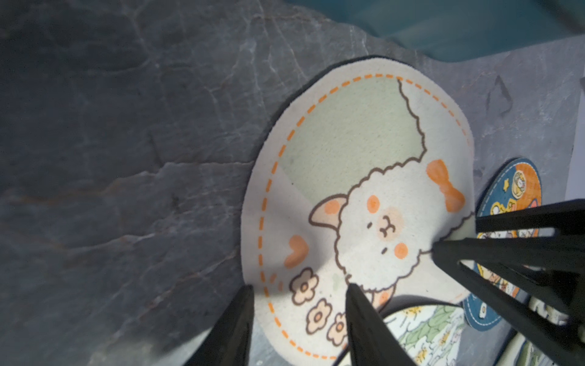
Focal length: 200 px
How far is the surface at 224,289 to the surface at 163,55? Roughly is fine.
89 mm
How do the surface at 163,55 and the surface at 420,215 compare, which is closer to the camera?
the surface at 163,55
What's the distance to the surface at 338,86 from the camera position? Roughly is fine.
101 mm
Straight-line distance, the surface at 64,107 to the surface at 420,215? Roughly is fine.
177 mm
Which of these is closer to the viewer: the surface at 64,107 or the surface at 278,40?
the surface at 64,107
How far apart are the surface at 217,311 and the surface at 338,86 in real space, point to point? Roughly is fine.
113 mm
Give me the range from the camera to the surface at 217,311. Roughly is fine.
91 mm
